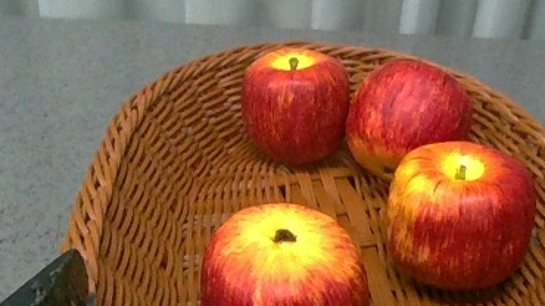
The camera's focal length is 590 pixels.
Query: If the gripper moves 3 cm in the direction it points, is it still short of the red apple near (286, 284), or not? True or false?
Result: True.
